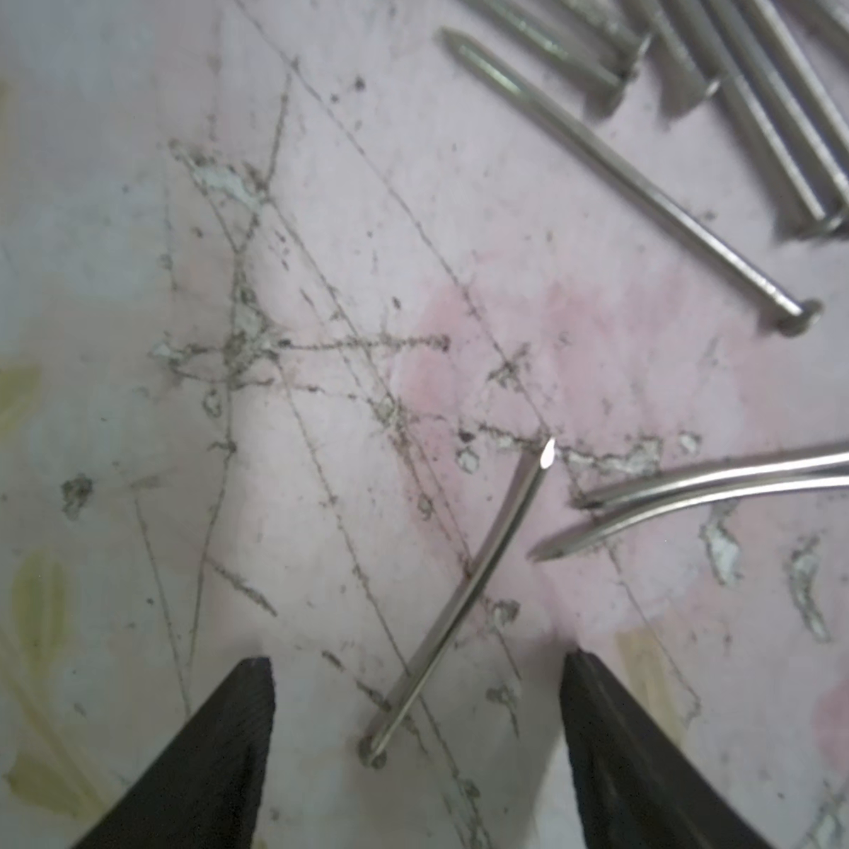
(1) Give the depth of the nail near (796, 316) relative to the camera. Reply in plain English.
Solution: It's about 3 in away.
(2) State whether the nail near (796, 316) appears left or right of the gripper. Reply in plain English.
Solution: I'm going with right.
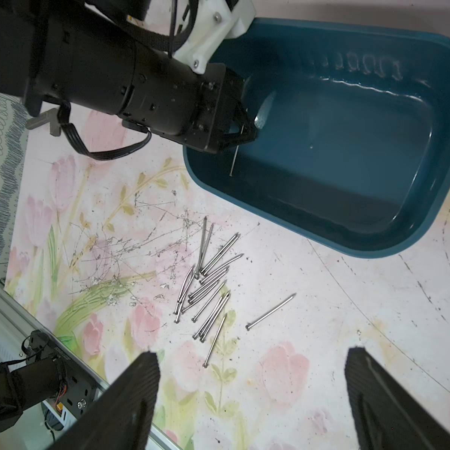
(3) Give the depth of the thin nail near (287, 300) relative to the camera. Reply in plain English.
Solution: It's about 11 in away.
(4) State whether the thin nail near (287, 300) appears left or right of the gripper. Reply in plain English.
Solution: I'm going with right.
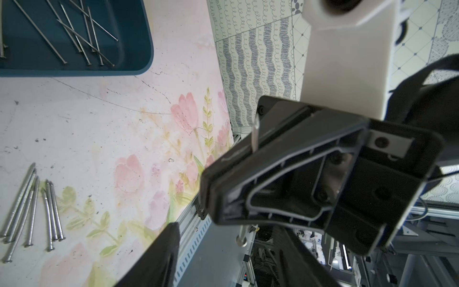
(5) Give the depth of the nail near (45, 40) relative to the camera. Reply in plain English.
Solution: It's about 8 in away.
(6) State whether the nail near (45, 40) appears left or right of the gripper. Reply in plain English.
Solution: I'm going with left.
